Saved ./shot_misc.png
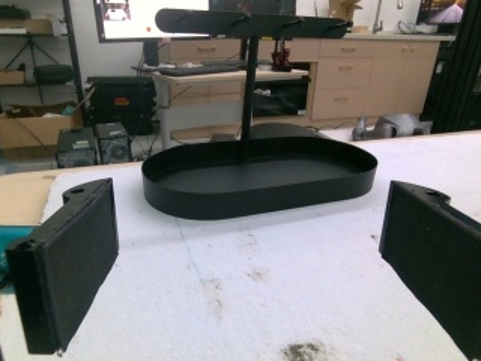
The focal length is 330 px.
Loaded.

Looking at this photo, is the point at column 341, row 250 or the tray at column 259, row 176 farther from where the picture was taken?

the tray at column 259, row 176

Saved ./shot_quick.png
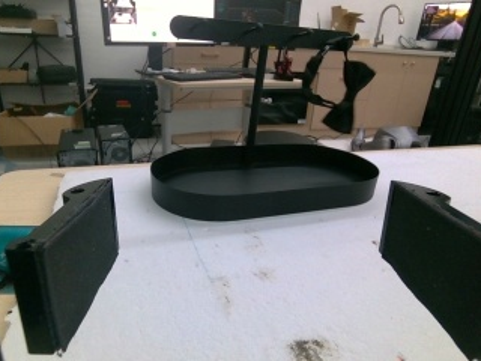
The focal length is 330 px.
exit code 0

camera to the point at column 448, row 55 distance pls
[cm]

344 centimetres

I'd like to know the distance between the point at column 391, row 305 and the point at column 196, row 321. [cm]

14 centimetres

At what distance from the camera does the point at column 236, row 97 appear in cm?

234 centimetres

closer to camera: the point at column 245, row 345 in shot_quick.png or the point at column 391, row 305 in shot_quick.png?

the point at column 245, row 345 in shot_quick.png

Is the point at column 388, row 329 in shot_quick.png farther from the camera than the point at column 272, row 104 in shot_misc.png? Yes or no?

no

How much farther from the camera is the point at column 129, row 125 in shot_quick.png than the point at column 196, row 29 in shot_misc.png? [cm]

236 centimetres

